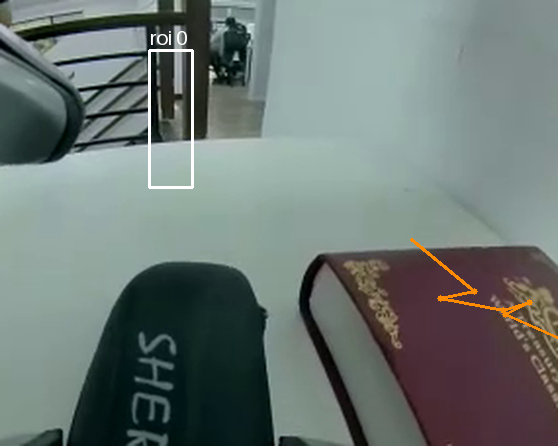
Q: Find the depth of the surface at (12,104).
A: 5.3 centimeters
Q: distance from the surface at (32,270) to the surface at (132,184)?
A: 13.7 centimeters
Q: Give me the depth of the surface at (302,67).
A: 67.2 centimeters
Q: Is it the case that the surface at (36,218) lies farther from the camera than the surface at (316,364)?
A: yes
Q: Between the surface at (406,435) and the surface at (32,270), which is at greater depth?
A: the surface at (32,270)
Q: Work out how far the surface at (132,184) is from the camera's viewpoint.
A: 26.5 centimeters
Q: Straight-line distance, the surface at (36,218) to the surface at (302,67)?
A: 63.7 centimeters
